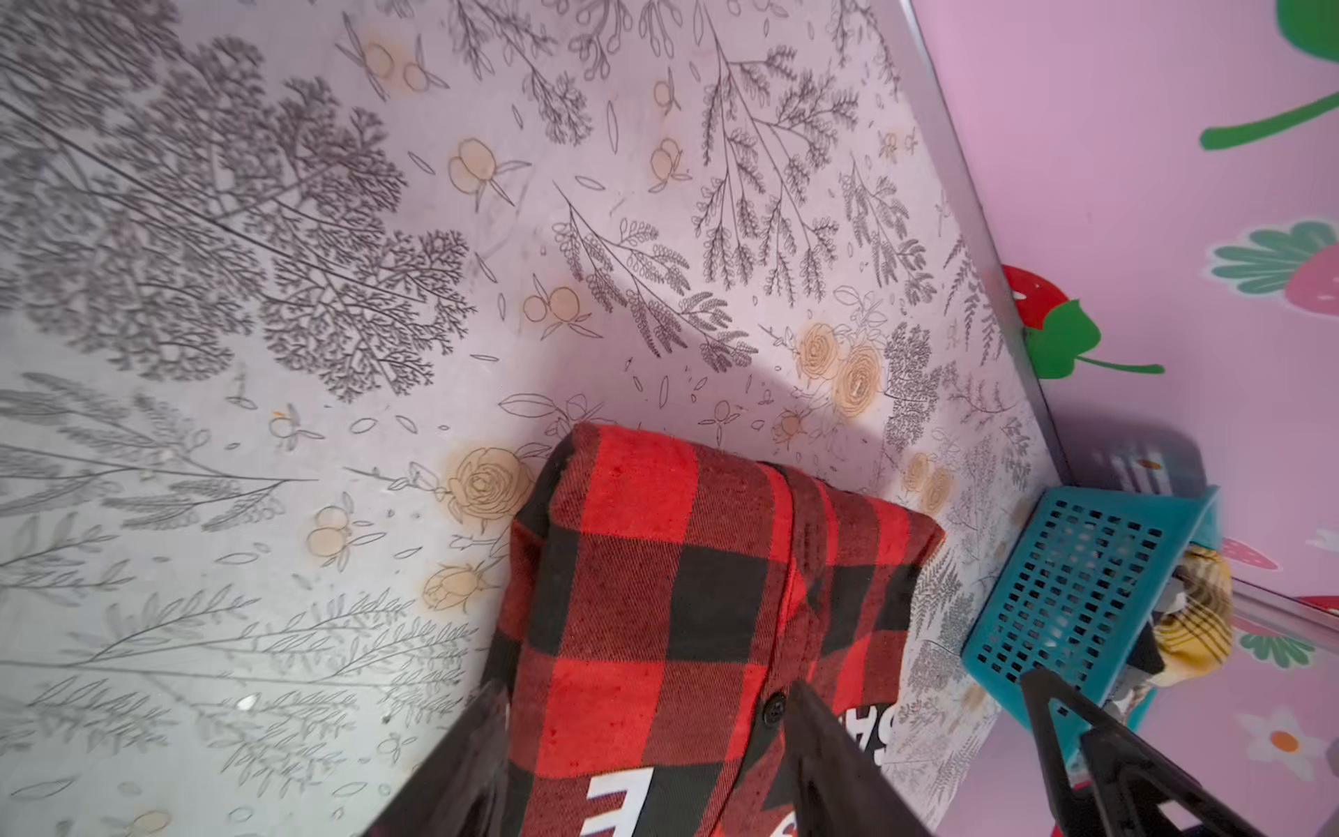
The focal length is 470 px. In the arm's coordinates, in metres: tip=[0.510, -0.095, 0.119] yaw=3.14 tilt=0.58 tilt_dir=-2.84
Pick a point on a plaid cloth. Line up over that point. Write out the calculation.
Plaid cloth: at (674, 579)
Going straight down, the gripper lands at: (525, 538)
Gap right in the picture ≈ 0.045 m
Gap up in the picture ≈ -0.019 m
Picture right, in the arm's axes = (cos(yaw), sin(yaw)) = (cos(3.14), sin(3.14)) = (-1.000, 0.002)
Picture up, in the arm's axes = (-sin(yaw), cos(yaw)) = (-0.002, -1.000)
Move = gap right · picture right + gap up · picture up = 0.045 · (-1.000, 0.002) + (-0.019) · (-0.002, -1.000) = (-0.045, 0.019) m
New position = tip + move = (0.510, -0.095) + (-0.045, 0.019) = (0.465, -0.076) m
Length of the move = √((-0.045)² + 0.019²) = 0.049 m
Lined up before moving (within 0.02 m)? 0.049 ≥ 0.02, so no
